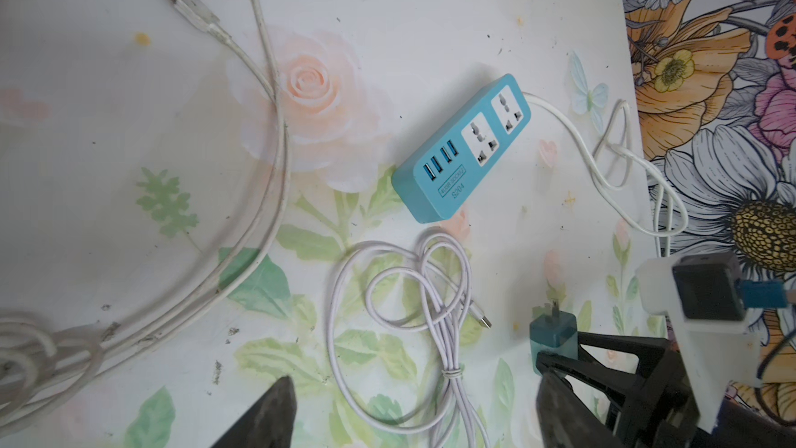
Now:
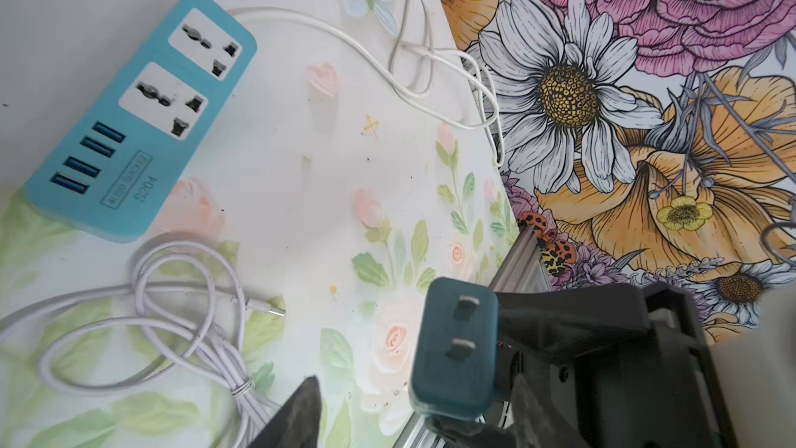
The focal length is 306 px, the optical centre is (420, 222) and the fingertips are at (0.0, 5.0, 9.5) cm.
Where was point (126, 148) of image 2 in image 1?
[456, 160]
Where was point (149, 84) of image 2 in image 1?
[476, 125]
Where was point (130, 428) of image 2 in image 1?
[382, 360]
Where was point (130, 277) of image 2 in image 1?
[416, 248]
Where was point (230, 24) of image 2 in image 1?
[521, 100]
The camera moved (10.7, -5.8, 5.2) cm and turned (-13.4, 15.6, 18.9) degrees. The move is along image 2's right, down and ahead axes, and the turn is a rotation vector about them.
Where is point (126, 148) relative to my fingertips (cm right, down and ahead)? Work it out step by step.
In image 1: (456, 160)
Lens distortion: small
Without the rotation = (456, 160) rotated by (13.4, -15.6, -18.9) degrees = (336, 85)
Shift in x = 336 - 126 = 210 px
Pixels from centre = 336 - 420 = -84 px
Depth = (focal length * move right - pixels from centre * move ahead) / shift = (306 * 10.7 - (-84) * 5.2) / 210 = (3274.2 - (-436.8)) / 210 = 3711 / 210 = 17.7 cm
Right of the camera ~ -17.0 cm
Down from the camera ~ -4.0 cm
Offset = (right, down, depth) - fingertips = (-17.0, -4.0, 17.7) - (0.0, 5.0, 9.5) = (-17.0, -9.0, 8.2) cm
If I closed now, would that point be between the fingertips? no
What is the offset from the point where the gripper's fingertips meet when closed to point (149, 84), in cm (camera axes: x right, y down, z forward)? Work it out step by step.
In image 1: (476, 125)
Lens distortion: small
Without the rotation = (476, 125) rotated by (13.4, -15.6, -18.9) degrees = (343, 38)
Shift in x = 343 - 149 = 194 px
Pixels from centre = 343 - 420 = -77 px
Depth = (focal length * move right - pixels from centre * move ahead) / shift = (306 * 10.7 - (-77) * 5.2) / 194 = (3274.2 - (-400.4)) / 194 = 3674.6 / 194 = 18.9 cm
Right of the camera ~ -16.8 cm
Down from the camera ~ -8.0 cm
Offset = (right, down, depth) - fingertips = (-16.8, -8.0, 18.9) - (0.0, 5.0, 9.5) = (-16.8, -13.0, 9.4) cm
If I closed now, would that point be between the fingertips? no
